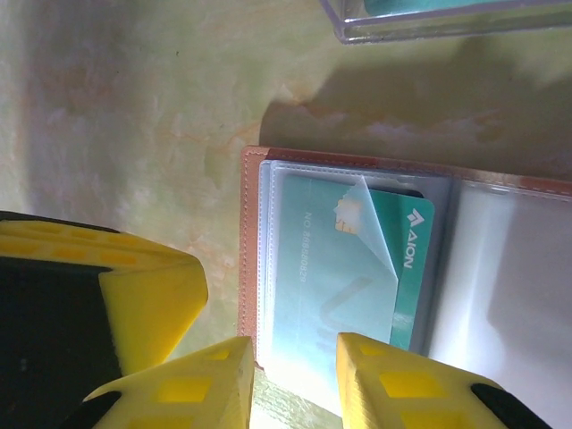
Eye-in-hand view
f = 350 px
[request] The teal credit card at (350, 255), relative to the gripper: left side or right side?
[reply] Right.
[request] Is the teal credit card still farther away than 0.05 m along the line the tool tip is pointing? Reply YES or NO.
[reply] NO.
[request] What vertical jog, in the gripper's frame, puts the fingertips in line with the teal credit card? (in meters)
[reply] Up 0.010 m.
